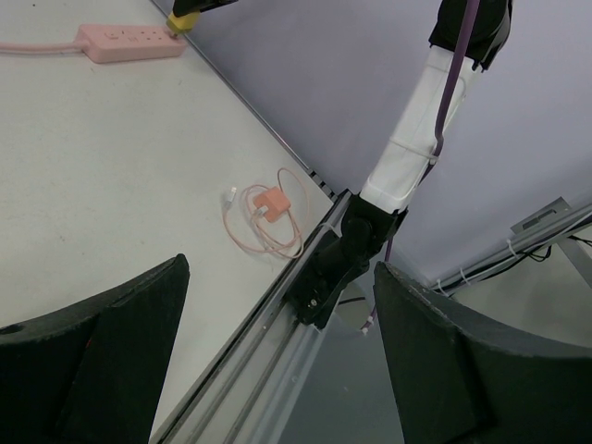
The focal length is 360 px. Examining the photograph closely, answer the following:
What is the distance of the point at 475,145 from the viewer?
673mm

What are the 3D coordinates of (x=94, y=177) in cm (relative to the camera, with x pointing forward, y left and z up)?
(38.9, 21.6, 5.1)

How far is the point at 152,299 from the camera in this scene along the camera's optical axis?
11.3cm

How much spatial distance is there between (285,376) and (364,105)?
53.0 cm

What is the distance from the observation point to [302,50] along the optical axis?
2.340 ft

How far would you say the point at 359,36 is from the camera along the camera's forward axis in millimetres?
666

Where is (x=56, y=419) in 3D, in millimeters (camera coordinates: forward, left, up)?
(70, 47, -38)

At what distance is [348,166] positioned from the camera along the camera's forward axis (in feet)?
2.560

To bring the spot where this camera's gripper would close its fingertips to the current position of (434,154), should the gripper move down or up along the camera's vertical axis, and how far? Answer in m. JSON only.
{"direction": "up", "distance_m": 0.101}

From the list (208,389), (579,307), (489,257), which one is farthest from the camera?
(579,307)

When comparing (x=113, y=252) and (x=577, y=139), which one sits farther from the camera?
(x=577, y=139)

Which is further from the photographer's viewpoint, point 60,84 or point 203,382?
point 60,84

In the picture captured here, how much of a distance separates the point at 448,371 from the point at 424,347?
1.4cm

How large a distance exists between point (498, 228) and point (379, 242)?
39.4 cm

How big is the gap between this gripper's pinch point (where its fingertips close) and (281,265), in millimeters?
368

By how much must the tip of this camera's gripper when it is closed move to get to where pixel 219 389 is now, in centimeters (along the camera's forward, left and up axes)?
(19.9, 6.7, -14.2)

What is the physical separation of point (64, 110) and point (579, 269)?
87.2 centimetres

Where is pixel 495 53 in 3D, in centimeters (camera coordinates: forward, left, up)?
(40.2, -22.5, 19.2)

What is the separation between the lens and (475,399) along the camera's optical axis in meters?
0.065

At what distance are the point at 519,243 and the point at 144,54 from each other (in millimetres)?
742

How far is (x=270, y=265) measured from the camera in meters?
0.499

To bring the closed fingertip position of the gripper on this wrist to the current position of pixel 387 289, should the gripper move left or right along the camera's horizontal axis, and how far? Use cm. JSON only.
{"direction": "right", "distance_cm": 3.8}

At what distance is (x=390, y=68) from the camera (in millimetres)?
670

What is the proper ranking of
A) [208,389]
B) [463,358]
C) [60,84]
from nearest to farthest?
[463,358], [208,389], [60,84]

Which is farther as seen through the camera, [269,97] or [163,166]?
[269,97]

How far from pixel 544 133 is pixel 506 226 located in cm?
18.6

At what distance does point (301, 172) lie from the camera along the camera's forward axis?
711 millimetres
